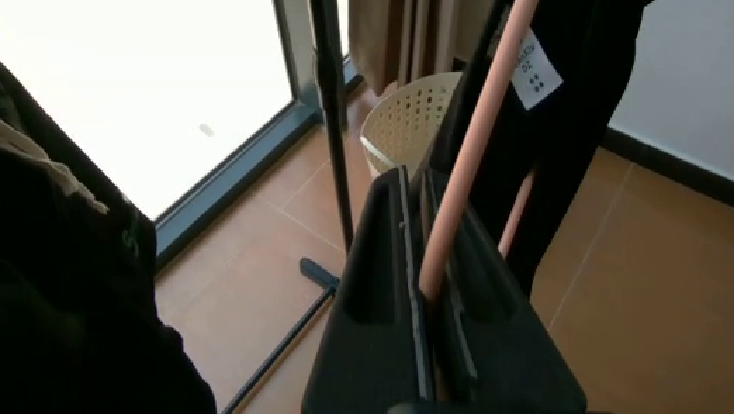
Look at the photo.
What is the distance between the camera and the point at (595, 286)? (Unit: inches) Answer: About 47.3 inches.
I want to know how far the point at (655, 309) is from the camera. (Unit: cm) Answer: About 115.5 centimetres.
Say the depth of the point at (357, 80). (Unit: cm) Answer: About 164.8 centimetres.
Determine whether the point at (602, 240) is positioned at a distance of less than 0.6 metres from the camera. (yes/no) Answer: No.
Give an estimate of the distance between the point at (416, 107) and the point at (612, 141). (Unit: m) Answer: About 0.653 metres.
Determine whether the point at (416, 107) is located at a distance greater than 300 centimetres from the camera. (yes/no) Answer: No.
